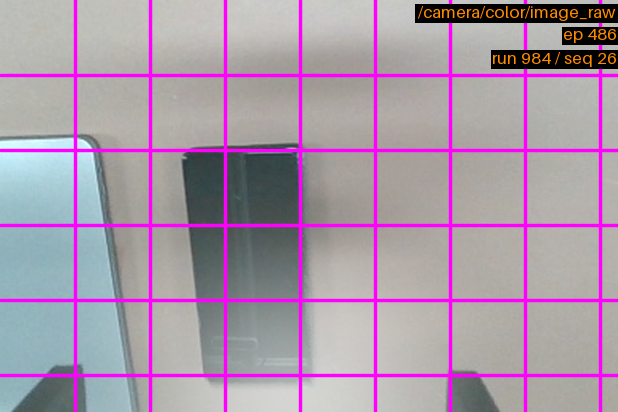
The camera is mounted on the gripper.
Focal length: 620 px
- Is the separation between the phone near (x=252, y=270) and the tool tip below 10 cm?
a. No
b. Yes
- a.
